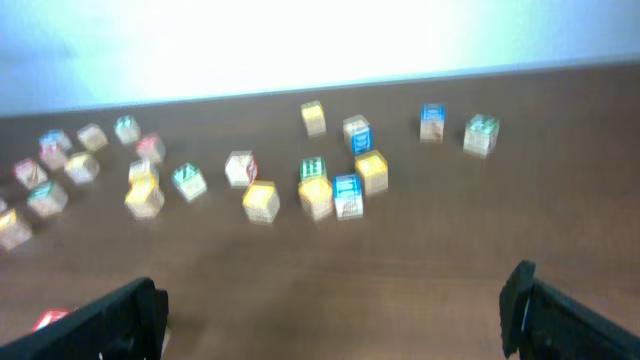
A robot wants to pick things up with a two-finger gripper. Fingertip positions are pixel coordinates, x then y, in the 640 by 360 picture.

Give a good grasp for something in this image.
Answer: [[173, 196], [210, 177]]

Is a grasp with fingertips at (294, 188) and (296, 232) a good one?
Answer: No

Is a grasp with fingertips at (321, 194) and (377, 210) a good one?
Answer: No

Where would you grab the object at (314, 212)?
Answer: [[327, 220], [328, 169]]

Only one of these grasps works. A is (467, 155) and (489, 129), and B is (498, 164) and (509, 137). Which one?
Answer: A

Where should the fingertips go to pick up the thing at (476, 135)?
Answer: [[455, 139], [504, 145]]

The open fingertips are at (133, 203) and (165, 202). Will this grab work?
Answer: Yes

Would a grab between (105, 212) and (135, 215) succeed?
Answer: No

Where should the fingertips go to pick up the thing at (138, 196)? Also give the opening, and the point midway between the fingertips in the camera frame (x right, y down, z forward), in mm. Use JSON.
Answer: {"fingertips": [[125, 213], [162, 209]], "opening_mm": 53, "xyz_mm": [-229, 43, 427]}

